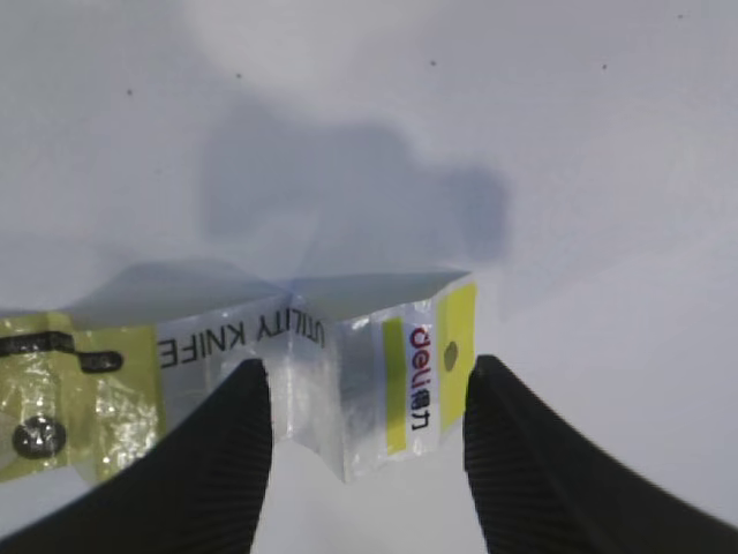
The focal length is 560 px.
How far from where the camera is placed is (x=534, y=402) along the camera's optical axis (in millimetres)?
96

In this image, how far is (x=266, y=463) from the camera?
112mm

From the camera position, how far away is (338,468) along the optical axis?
0.128 metres

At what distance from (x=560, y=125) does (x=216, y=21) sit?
82 mm

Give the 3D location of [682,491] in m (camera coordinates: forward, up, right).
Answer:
(0.179, -0.074, 0.098)

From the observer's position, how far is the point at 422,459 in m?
0.155

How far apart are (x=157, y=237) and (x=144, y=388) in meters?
0.032

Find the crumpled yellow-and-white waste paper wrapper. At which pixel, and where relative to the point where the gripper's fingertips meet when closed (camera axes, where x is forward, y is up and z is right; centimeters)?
(347, 369), offset (0.0, 0.1, -0.4)

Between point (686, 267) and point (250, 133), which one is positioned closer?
point (250, 133)

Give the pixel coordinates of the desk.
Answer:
[347,196]

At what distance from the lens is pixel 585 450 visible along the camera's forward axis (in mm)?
82

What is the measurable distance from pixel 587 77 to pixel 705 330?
8.3cm

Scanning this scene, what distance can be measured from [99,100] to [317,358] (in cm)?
7.1

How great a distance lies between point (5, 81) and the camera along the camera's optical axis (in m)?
0.110

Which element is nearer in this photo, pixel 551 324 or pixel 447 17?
pixel 447 17

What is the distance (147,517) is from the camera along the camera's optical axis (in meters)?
0.066

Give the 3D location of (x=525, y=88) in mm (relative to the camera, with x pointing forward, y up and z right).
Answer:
(133, 39, 36)

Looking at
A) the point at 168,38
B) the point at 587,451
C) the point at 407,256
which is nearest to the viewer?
the point at 587,451

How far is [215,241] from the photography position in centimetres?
12.7
